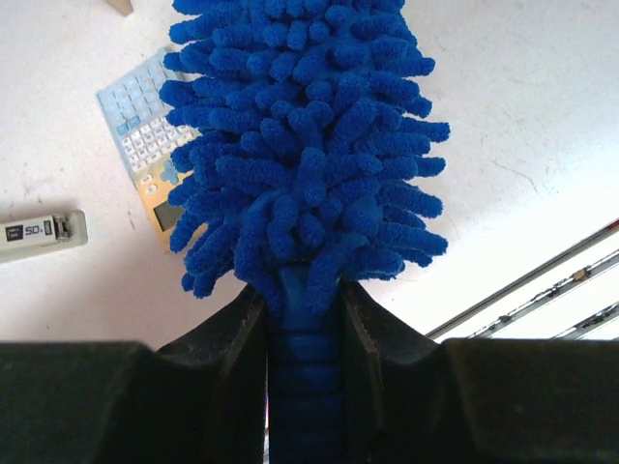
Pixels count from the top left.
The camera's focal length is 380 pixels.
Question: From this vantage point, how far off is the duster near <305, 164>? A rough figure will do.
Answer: around 12 cm

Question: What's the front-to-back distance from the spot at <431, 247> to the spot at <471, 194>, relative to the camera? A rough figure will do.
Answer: around 16 cm

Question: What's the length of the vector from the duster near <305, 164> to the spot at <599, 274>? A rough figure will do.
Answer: around 25 cm

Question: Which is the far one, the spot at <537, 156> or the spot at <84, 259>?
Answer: the spot at <84, 259>

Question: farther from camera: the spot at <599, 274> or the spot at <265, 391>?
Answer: the spot at <599, 274>

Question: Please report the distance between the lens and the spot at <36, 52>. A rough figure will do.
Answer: around 38 cm

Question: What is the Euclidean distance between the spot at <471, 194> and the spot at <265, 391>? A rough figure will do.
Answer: around 23 cm

